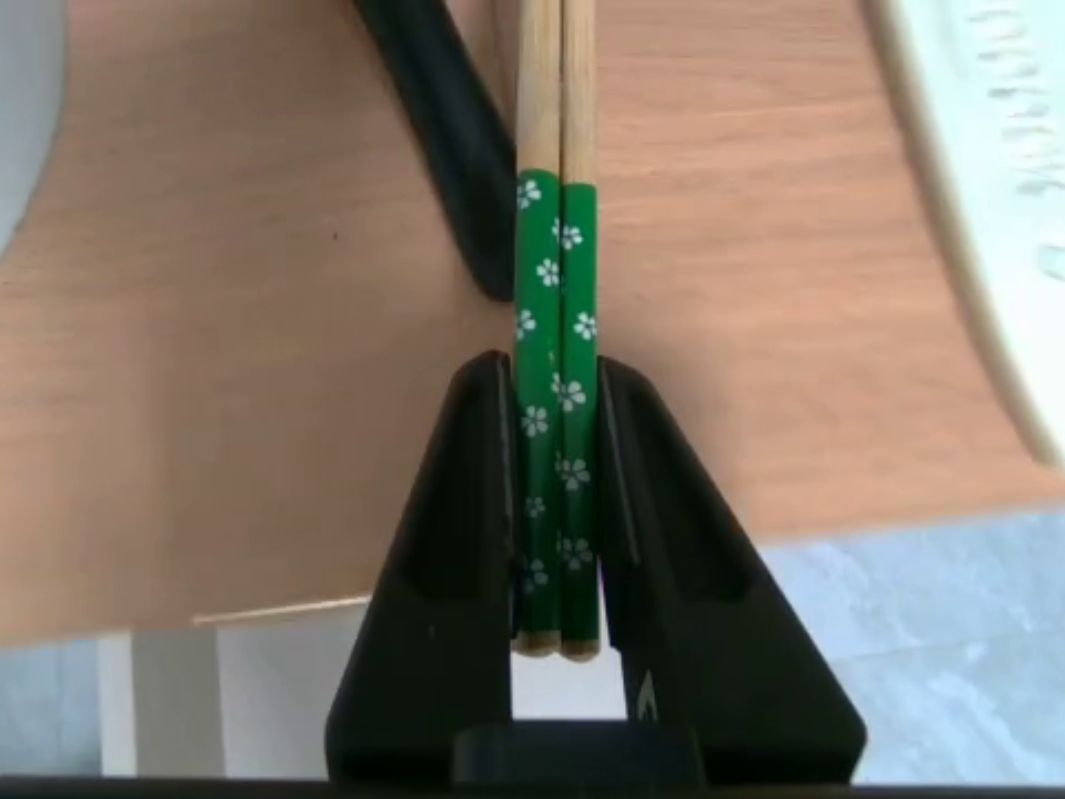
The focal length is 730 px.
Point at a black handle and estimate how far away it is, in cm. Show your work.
Location: (431, 134)
Opposite edges: (422, 155), (502, 121)
Span in the image = sqrt((502 - 422)**2 + (155 - 121)**2) = 87 px
Real span ~ 1.9 cm
Distance = focal length * real span / span in the image = 730 * 1.9 / 87 = 15.9 cm
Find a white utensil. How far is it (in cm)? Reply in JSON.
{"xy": [1032, 223], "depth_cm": 17.7}
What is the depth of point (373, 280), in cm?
17.4
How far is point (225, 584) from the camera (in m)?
0.161
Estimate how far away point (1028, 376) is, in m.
0.175
